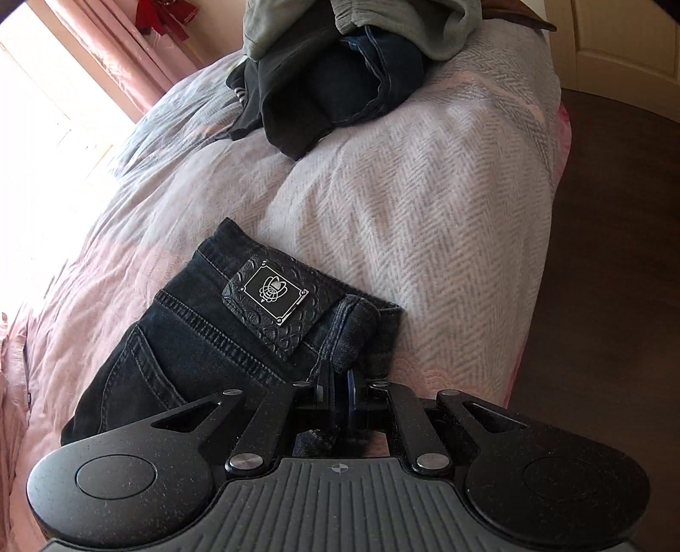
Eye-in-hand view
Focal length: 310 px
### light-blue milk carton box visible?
No

### When you look at this photo, can you tell me which of the two, the spot at pixel x=455, y=359 or the spot at pixel x=488, y=81, is positioned farther away from the camera that took it?
The spot at pixel x=488, y=81

### Quick check: how far is the spot at pixel x=199, y=122 from the spot at pixel x=145, y=303?
498mm

### Compute the depth of the grey herringbone blanket at x=425, y=191 in camera coordinates.
198mm

